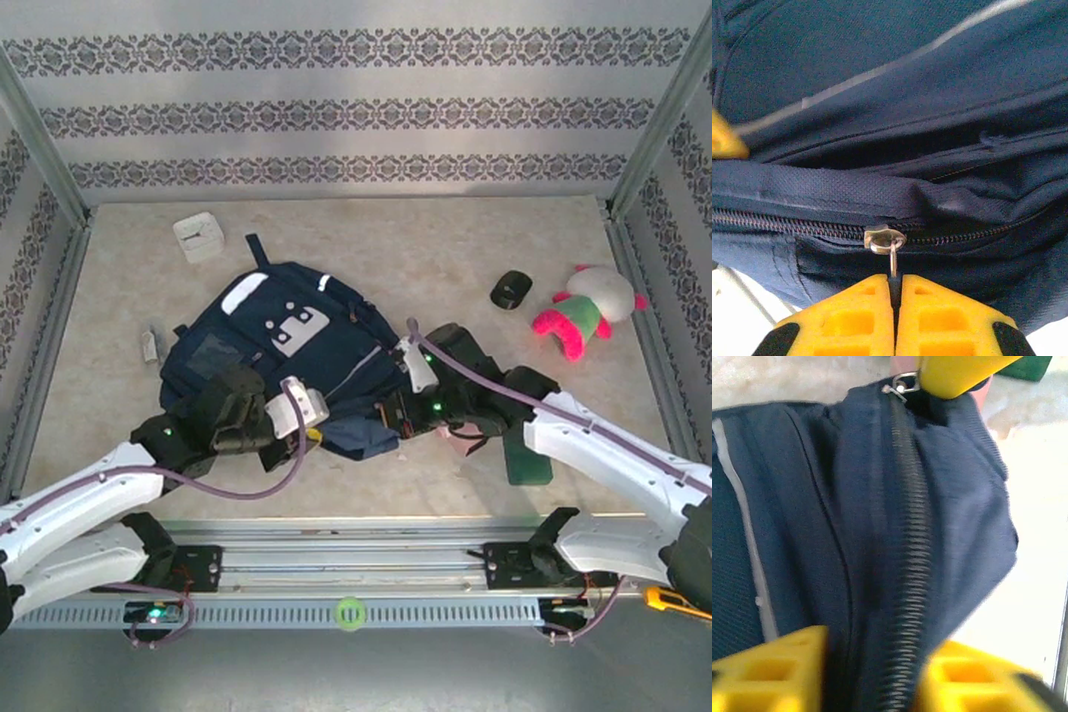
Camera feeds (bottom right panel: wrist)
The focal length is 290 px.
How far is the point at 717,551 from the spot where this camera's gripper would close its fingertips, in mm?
117

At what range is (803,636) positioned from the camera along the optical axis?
8.1cm

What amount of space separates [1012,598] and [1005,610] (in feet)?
0.035

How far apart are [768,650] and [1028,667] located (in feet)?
0.623

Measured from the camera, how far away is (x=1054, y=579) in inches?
9.04

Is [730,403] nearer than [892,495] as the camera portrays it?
No

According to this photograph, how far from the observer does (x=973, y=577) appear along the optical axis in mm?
80

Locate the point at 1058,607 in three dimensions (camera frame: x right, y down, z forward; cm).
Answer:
(12.1, 5.4, 22.1)

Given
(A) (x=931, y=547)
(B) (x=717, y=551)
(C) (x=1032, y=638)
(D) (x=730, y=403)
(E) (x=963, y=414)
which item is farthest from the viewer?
(D) (x=730, y=403)

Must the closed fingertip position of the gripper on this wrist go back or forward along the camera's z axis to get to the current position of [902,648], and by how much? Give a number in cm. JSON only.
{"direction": "back", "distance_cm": 3.0}

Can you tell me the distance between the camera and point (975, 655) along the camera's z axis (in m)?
0.074

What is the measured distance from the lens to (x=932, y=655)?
72 mm

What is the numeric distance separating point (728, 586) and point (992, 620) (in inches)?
6.96

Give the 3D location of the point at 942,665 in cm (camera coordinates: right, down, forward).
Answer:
(1.3, 3.2, 7.1)

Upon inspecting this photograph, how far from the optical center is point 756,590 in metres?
0.148

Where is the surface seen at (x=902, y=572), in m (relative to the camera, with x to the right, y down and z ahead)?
(0.003, 0.009, 0.069)

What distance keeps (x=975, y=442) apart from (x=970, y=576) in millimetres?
52

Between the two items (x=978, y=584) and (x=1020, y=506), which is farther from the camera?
(x=1020, y=506)

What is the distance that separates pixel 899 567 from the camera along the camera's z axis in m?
0.070

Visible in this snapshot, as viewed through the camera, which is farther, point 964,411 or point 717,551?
point 717,551

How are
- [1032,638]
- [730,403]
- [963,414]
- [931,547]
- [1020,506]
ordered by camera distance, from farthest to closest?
[730,403], [1020,506], [1032,638], [963,414], [931,547]

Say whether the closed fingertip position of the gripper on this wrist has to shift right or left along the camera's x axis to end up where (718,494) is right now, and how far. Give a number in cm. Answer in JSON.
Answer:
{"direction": "left", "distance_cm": 10.3}

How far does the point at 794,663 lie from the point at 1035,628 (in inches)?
7.70

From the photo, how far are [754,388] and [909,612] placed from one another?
356 mm

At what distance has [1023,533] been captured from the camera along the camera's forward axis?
0.807 feet

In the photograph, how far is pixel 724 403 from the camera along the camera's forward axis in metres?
0.313

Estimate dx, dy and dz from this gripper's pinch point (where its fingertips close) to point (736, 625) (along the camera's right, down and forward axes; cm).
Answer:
(-7.0, 1.2, 4.8)
